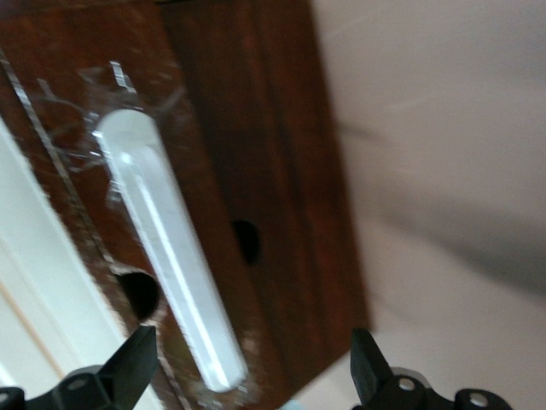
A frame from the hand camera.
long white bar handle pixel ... (165, 248)
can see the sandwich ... false
